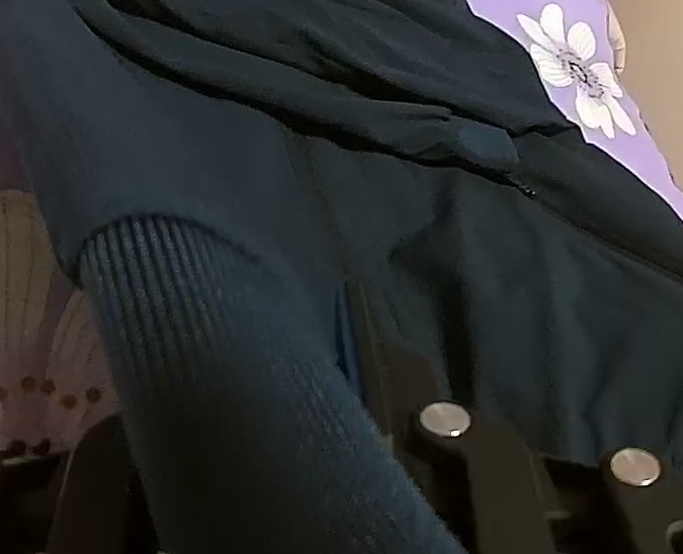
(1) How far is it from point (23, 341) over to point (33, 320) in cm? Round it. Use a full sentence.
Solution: A straight line from point (23, 341) to point (33, 320) would be 1 cm long.
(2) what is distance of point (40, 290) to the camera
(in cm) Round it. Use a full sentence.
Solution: The z-distance from the camera to point (40, 290) is 23 cm.
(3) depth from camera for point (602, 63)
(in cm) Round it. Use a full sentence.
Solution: The camera sees point (602, 63) at a depth of 89 cm.
